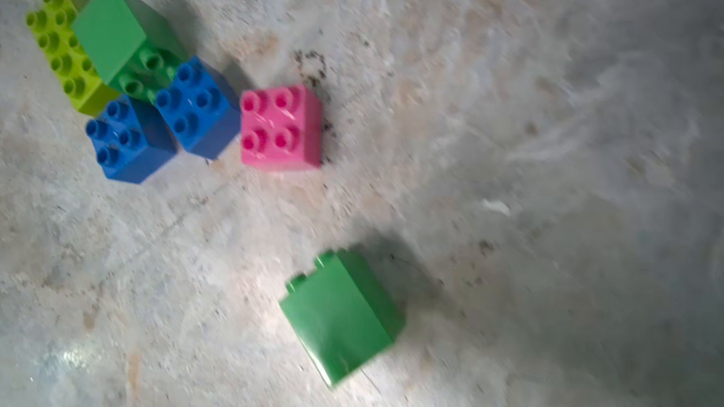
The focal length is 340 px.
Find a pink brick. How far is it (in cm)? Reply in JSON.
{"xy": [279, 112], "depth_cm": 15.2}
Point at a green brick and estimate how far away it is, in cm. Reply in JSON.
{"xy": [346, 319], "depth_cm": 13.0}
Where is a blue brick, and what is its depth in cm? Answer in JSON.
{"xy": [129, 133], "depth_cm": 17.1}
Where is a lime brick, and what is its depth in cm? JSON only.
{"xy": [88, 93], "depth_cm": 18.1}
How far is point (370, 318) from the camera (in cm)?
12.8
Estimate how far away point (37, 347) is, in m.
0.214
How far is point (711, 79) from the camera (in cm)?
12.8
